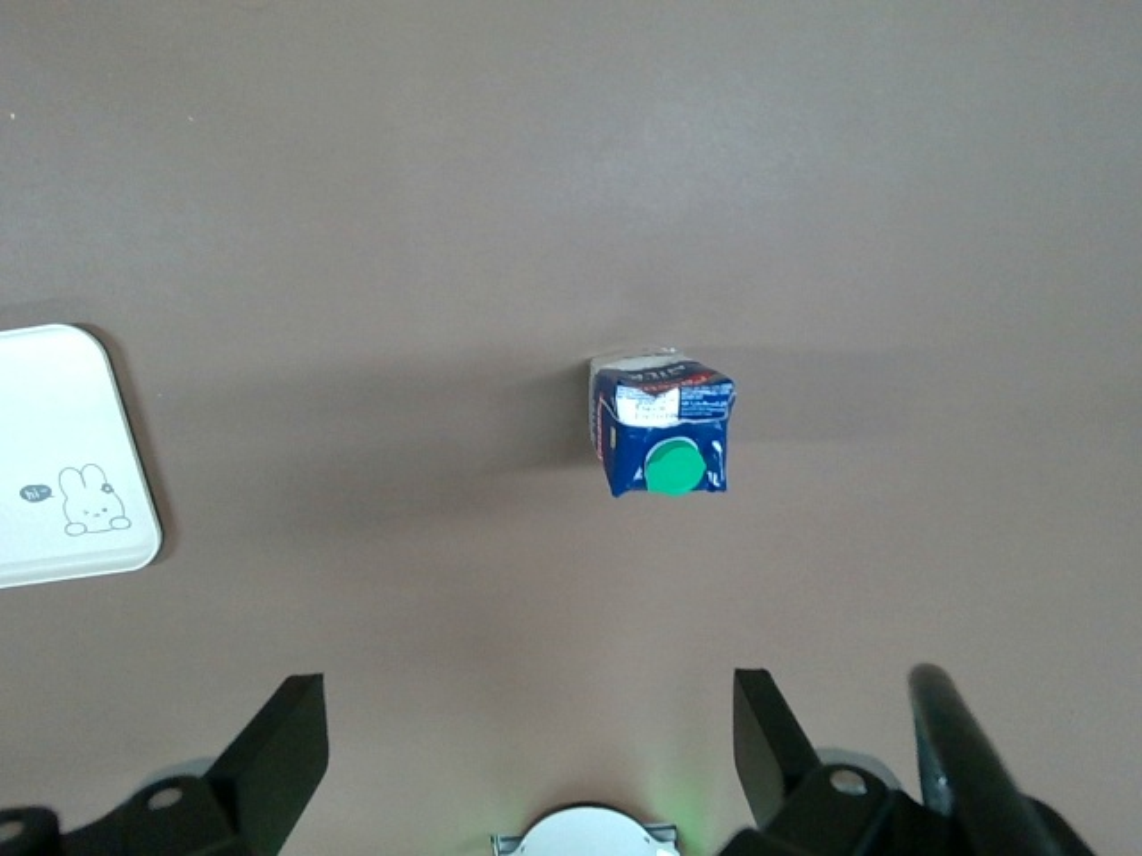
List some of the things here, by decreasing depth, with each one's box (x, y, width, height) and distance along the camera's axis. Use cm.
- white plastic tray: [0, 325, 161, 262], 59.6 cm
- blue milk carton: [589, 348, 146, 148], 36.4 cm

